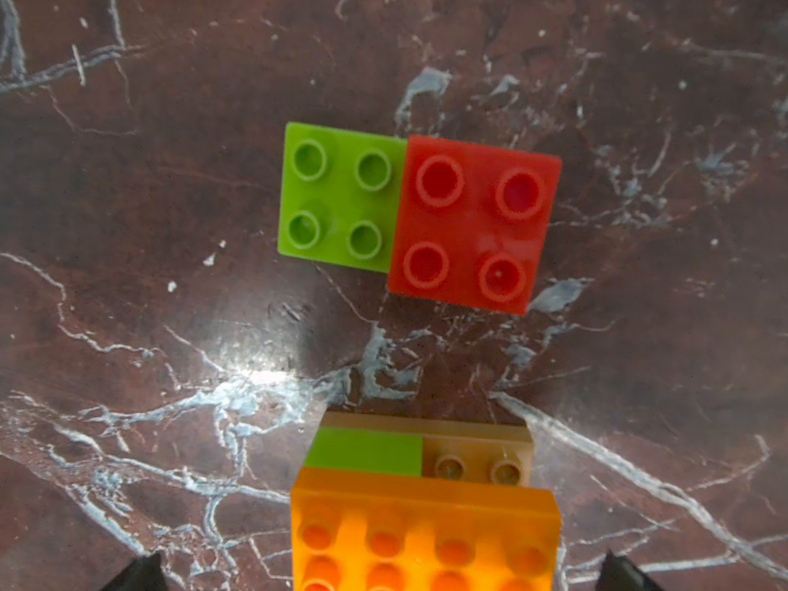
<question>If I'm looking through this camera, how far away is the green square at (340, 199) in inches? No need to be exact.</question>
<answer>5</answer>
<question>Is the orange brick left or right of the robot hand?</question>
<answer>right</answer>
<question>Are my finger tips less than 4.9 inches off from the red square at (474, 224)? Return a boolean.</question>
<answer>true</answer>
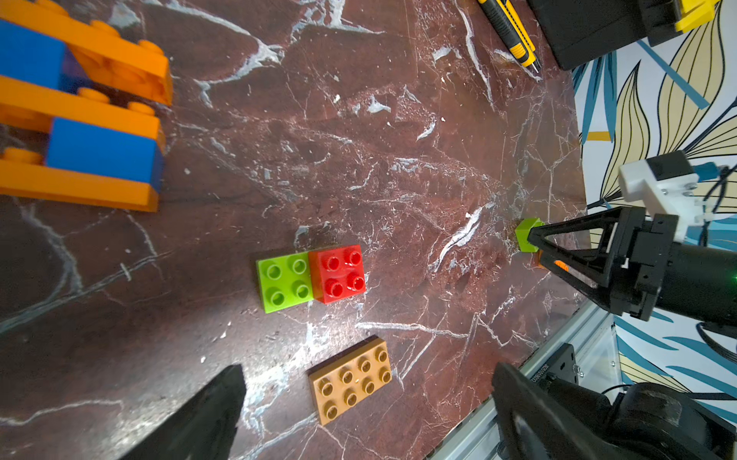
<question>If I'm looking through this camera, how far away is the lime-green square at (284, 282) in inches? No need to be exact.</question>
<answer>7</answer>
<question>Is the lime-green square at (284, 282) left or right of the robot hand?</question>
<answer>left</answer>
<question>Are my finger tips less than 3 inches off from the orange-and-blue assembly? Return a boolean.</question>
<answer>false</answer>
